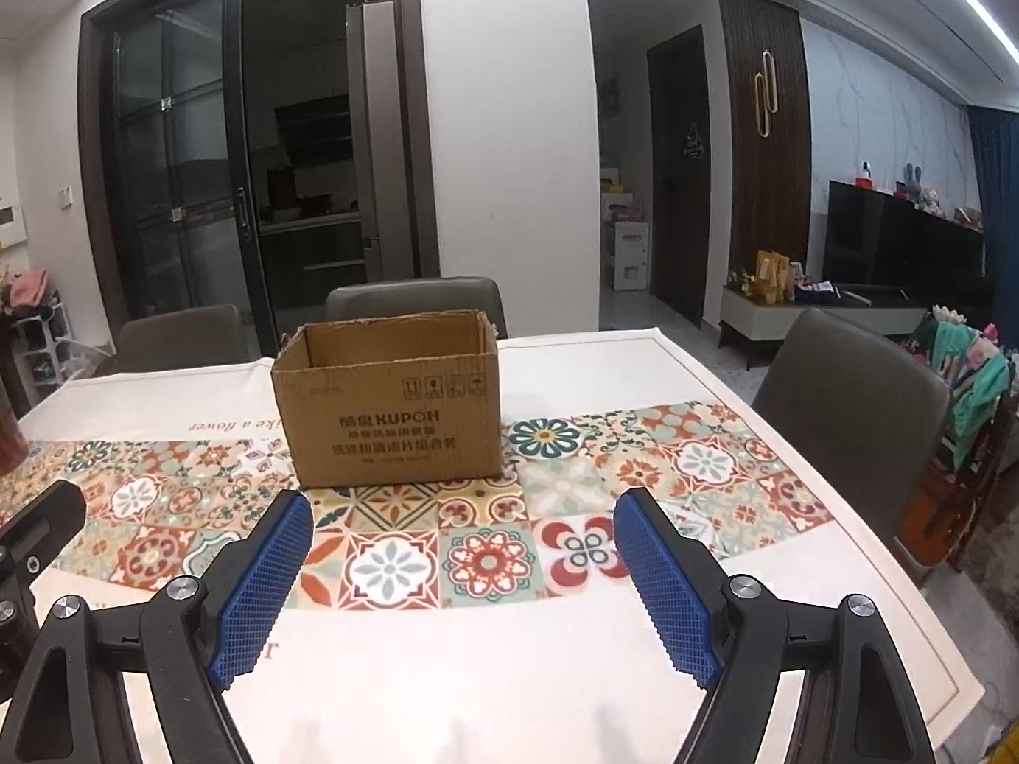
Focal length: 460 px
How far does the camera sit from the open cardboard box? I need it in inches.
17.8
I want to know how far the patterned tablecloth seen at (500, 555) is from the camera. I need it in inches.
15.6
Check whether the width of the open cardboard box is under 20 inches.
yep
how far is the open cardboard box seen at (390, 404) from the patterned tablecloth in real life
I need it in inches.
7.2
